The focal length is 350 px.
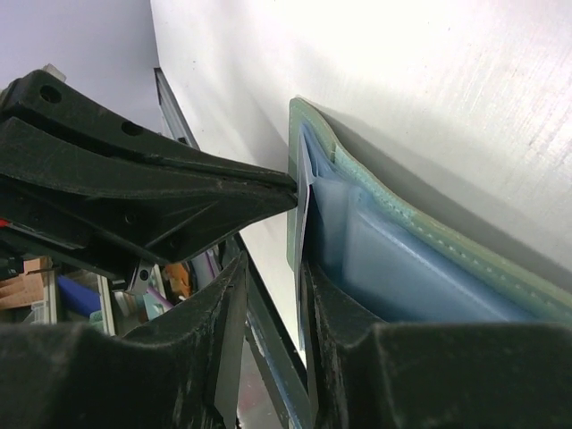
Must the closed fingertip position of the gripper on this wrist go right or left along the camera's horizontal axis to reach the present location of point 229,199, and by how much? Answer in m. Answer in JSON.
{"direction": "left", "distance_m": 0.022}

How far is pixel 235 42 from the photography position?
0.222 metres

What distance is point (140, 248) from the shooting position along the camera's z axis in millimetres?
175

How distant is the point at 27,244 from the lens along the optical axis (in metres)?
0.155

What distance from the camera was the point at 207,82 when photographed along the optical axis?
0.308 m

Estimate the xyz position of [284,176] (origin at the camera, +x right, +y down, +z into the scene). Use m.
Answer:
(-0.002, -0.019, 0.171)

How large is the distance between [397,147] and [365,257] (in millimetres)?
37

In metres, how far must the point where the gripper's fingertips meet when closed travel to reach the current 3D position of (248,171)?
0.046

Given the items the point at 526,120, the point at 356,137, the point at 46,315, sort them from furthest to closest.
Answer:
the point at 46,315, the point at 356,137, the point at 526,120

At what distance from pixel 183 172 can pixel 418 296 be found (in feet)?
0.367

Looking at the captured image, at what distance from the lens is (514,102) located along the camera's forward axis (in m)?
0.074

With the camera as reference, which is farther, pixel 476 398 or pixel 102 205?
pixel 102 205

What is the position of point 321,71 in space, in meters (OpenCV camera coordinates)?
(0.013, -0.058, 0.140)

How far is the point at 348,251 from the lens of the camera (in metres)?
0.122

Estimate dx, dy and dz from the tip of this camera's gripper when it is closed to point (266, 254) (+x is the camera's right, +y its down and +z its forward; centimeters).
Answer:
(-1.1, 0.9, 12.1)

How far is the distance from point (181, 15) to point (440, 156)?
33.6 cm

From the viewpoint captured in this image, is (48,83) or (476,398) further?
(48,83)

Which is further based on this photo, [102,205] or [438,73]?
[102,205]

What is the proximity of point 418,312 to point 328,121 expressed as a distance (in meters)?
0.083

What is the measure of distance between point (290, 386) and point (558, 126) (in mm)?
296

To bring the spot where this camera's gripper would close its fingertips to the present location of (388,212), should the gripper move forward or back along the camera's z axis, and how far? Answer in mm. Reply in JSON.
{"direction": "back", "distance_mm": 43}

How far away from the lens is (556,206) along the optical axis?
72mm

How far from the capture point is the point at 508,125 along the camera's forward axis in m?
0.077

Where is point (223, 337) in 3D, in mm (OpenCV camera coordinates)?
(-16, 31, 89)

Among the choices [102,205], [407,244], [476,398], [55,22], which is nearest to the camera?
[476,398]

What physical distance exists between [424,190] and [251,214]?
9.3 cm

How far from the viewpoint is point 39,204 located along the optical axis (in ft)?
0.468
